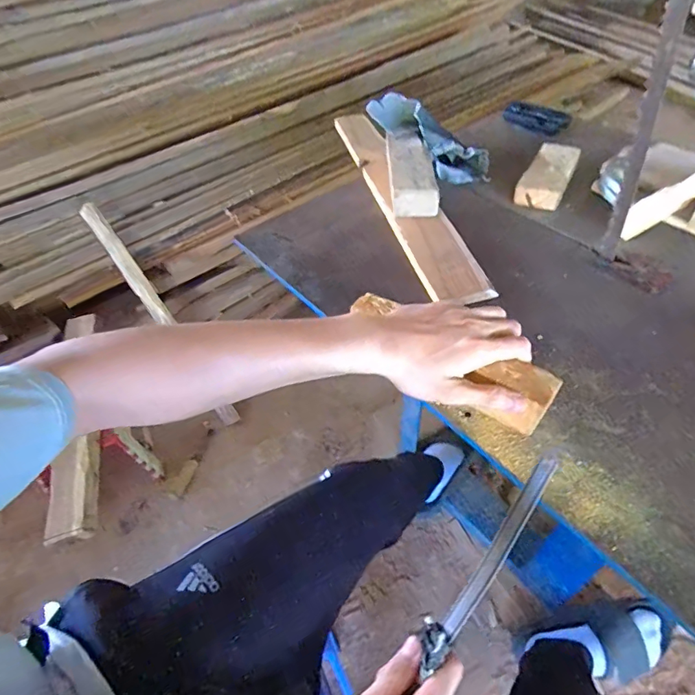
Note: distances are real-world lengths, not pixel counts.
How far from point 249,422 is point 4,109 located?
106.4cm

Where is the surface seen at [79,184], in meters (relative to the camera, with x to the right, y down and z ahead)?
(-0.777, -0.472, 1.361)

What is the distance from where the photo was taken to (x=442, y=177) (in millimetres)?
729

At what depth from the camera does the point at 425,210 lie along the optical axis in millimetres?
634

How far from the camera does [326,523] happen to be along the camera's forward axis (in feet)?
1.938

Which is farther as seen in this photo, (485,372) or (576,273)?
(576,273)

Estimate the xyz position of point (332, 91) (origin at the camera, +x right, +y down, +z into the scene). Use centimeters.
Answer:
(-5.0, -84.5, 156.6)

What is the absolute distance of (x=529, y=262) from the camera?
59.4cm

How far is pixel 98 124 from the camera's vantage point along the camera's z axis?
137.4 centimetres

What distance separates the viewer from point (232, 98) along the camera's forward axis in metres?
1.501

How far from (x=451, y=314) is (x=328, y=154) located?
1321 mm

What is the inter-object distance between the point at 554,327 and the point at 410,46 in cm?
156.8

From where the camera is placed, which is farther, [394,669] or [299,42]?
[299,42]

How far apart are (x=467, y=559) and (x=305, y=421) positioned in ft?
1.763

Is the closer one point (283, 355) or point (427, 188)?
point (283, 355)

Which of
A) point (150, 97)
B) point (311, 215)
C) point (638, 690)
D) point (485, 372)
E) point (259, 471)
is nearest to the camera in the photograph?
point (485, 372)

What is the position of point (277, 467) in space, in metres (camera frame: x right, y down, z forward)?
(-0.183, 0.314, 1.227)

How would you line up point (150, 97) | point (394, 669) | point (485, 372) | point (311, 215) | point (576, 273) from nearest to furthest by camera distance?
1. point (394, 669)
2. point (485, 372)
3. point (576, 273)
4. point (311, 215)
5. point (150, 97)

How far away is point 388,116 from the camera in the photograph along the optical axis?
0.735 metres

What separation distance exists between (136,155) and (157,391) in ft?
4.294

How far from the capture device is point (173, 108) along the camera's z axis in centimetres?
144.9

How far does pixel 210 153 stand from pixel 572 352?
136.0 centimetres

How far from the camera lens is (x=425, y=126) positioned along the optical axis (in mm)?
700
